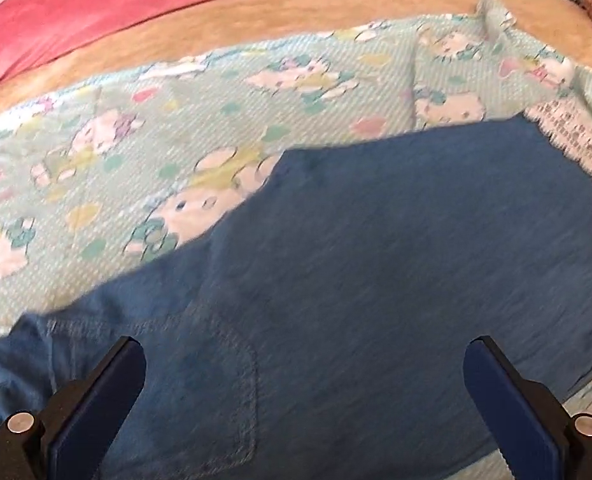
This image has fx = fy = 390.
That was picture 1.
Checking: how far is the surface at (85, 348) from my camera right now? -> 188 mm
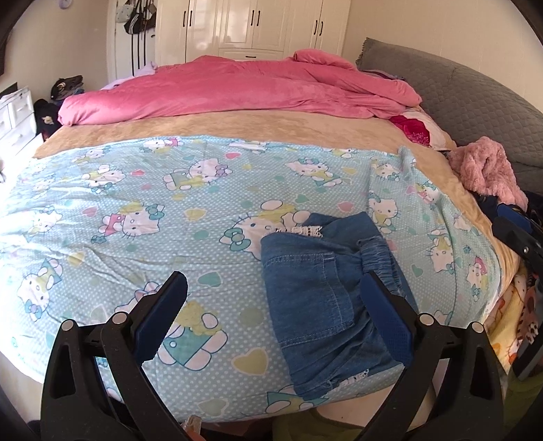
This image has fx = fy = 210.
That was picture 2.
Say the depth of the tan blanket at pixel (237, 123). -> 596 mm
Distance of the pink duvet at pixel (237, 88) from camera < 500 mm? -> nope
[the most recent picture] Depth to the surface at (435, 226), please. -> 366 mm
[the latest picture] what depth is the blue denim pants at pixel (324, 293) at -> 197 mm
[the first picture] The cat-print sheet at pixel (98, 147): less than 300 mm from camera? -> nope
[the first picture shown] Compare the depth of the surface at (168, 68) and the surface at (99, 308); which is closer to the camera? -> the surface at (99, 308)
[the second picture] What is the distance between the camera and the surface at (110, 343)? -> 46 mm
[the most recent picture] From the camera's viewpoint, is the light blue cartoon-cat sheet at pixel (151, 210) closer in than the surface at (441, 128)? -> yep
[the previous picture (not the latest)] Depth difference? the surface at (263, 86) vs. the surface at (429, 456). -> 236 mm
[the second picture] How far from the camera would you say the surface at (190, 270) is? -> 251 mm
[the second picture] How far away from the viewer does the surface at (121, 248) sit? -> 253 mm
